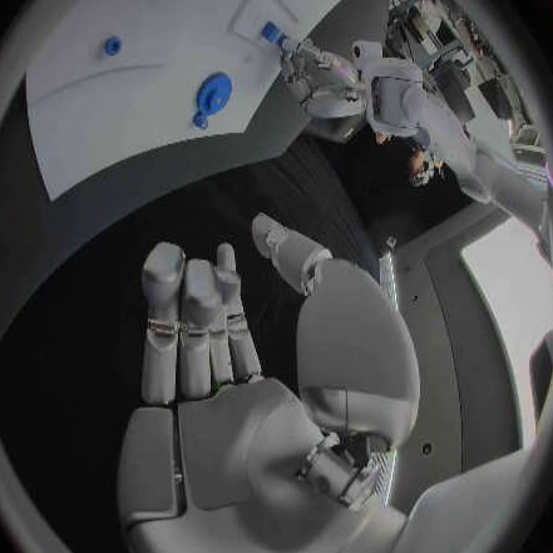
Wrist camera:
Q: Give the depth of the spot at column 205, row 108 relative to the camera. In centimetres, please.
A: Looks like 19 cm.
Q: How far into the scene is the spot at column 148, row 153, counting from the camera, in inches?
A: 8 in or so.
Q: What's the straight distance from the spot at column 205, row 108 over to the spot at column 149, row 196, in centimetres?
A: My estimate is 18 cm.
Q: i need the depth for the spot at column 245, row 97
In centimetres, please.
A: 25 cm, roughly.
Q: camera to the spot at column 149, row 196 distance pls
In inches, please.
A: 11 in or so.
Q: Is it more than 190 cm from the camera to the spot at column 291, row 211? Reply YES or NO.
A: NO
